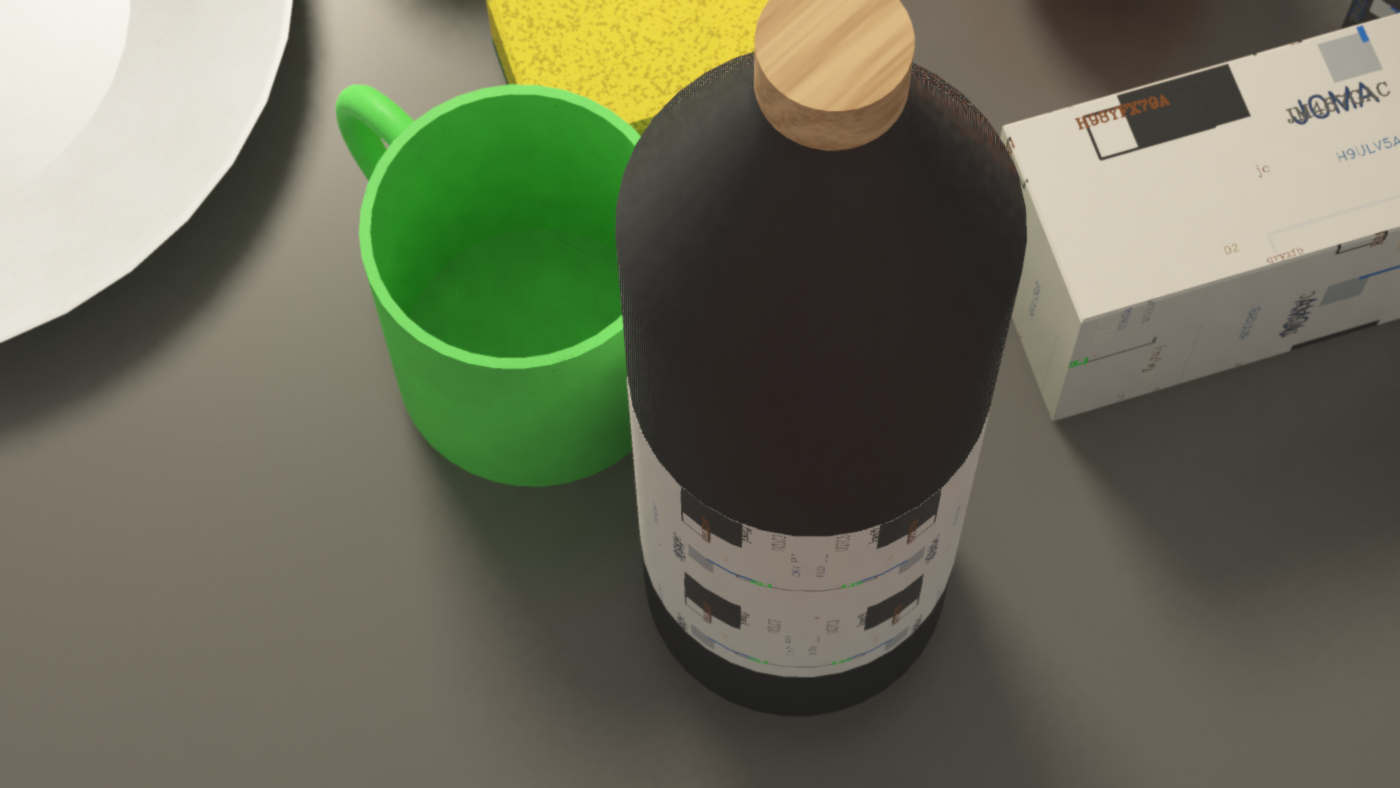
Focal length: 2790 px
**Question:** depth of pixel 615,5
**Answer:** About 33.1 in

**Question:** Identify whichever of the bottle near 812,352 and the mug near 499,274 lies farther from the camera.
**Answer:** The mug

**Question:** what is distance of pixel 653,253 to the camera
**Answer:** About 22.8 in

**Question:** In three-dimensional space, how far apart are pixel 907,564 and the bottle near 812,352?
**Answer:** About 5.4 in

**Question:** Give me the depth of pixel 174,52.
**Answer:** About 34.1 in

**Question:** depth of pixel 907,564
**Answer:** About 27.2 in

